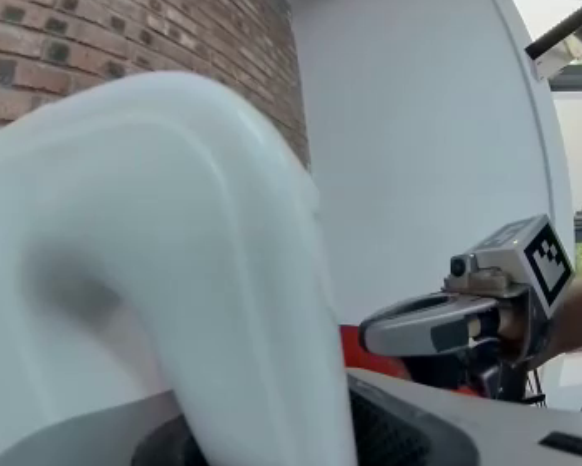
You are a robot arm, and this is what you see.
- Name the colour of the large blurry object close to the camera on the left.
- White.
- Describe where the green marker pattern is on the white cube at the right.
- The marker pattern on the cube is black and white, not green, and it is on the face toward the right.
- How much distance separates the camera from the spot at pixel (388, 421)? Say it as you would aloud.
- six centimetres
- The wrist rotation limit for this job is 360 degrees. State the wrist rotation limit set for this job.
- The wrist rotation limit is 360 degrees.
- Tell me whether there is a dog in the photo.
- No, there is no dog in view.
